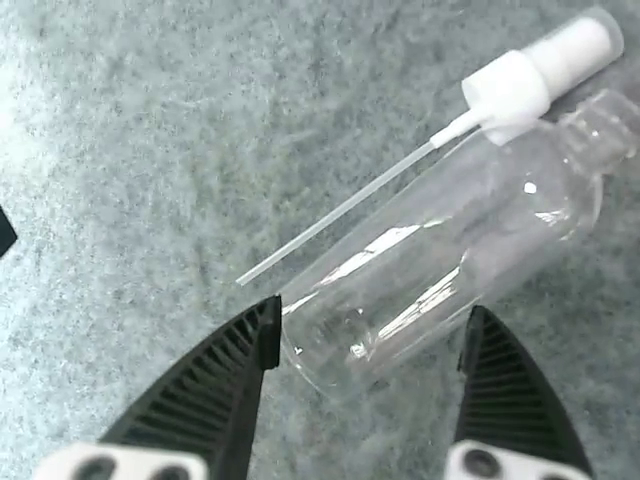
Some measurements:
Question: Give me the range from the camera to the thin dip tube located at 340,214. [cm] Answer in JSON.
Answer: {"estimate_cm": 17.4}

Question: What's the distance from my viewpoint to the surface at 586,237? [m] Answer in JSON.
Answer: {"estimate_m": 0.135}

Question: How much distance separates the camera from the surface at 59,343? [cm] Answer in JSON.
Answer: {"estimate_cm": 23.3}

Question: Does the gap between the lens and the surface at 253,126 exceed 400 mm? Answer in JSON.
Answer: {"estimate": false}

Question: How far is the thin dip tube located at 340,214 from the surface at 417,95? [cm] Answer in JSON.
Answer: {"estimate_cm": 5.3}

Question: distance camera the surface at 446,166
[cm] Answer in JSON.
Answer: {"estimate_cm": 15.7}

